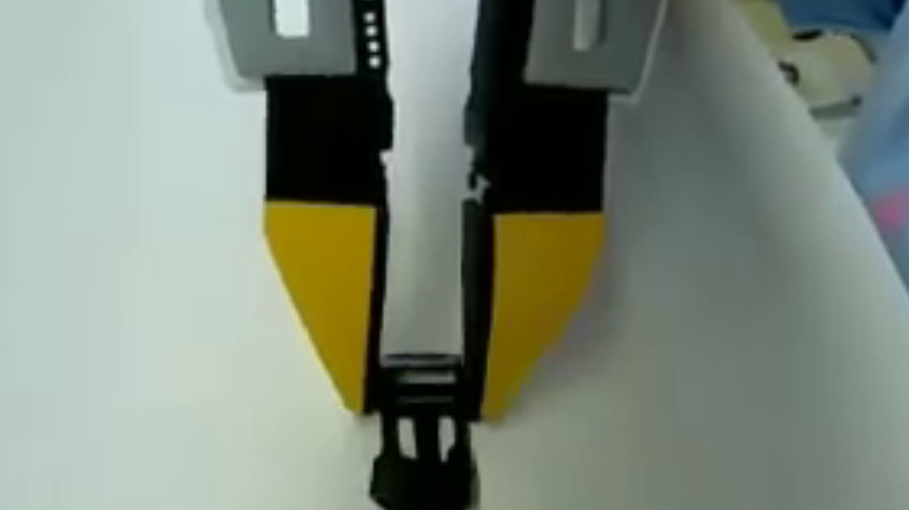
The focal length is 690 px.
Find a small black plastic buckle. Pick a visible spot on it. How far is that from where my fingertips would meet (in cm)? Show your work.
Where the fingertips would meet: at (374, 496), depth ≈ 12.4 cm
Small black plastic buckle: at (426, 479), depth ≈ 13.3 cm
Forward = object depth − fingertip depth = 13.3 − 12.4 = 0.9 cm
Right of the fingertips ≈ 1.0 cm
Down from the fingertips ≈ 0.0 cm
Total distance = √(forward² + right² + down²) = √(0.9² + 1.0² + 0.0²) = 1.3 cm
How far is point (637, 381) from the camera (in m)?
0.15
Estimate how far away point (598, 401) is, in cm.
15.0
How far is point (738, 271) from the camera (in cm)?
17.7
